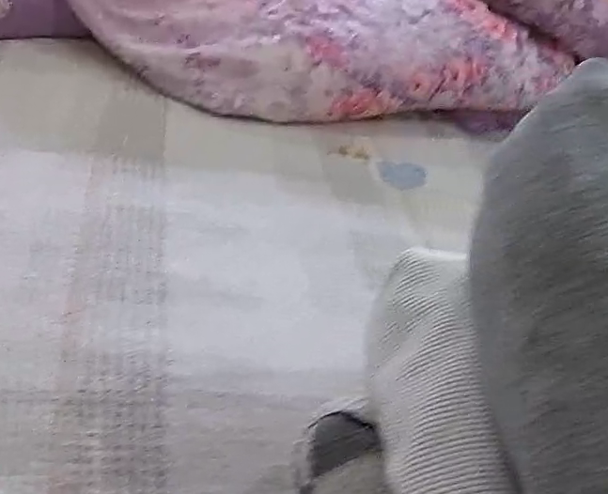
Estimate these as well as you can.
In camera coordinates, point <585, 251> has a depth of 5.3 inches.
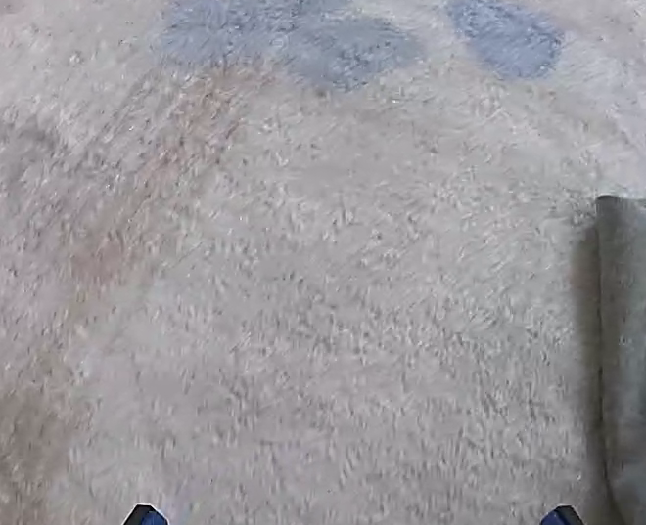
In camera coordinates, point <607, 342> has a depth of 7.8 inches.
